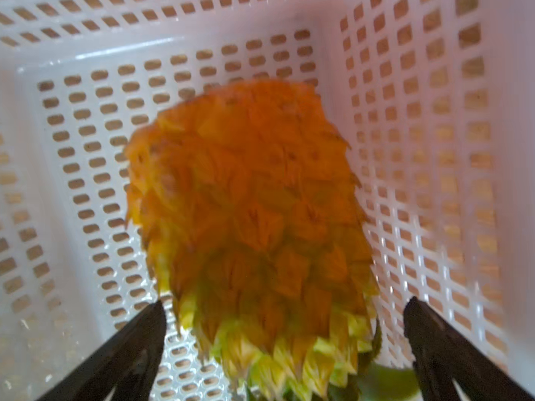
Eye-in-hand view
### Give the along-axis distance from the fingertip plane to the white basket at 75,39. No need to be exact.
0.09 metres

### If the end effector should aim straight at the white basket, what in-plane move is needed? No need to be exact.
left: 0.12 metres and up: 0.09 metres

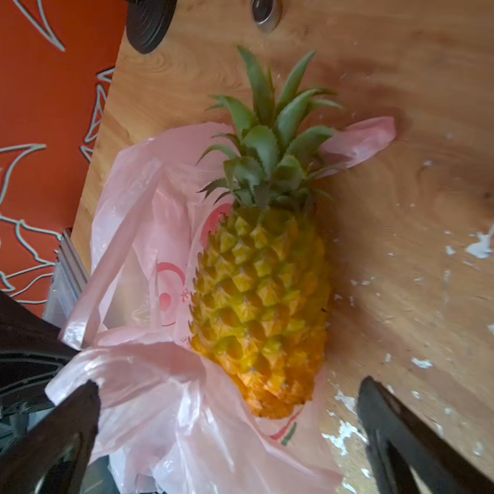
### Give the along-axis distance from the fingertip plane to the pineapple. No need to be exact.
0.08 metres

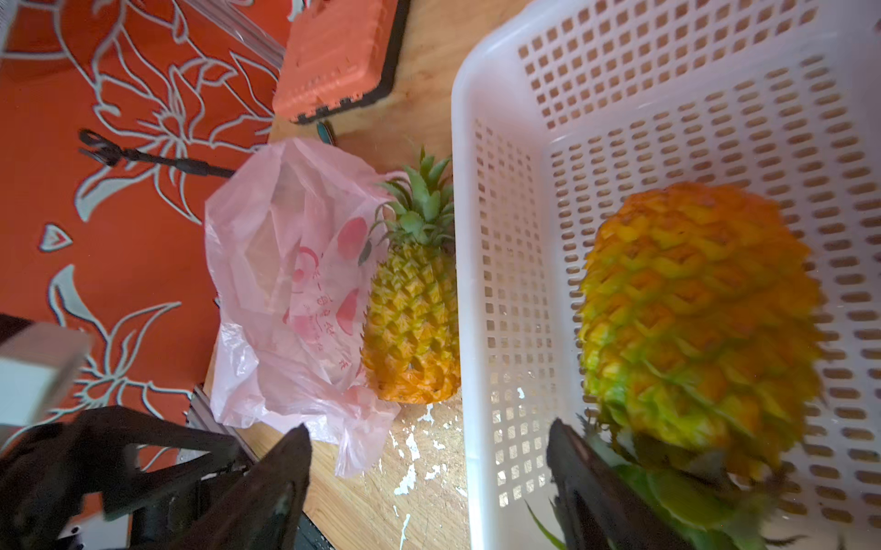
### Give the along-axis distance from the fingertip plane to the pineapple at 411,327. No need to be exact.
0.14 metres

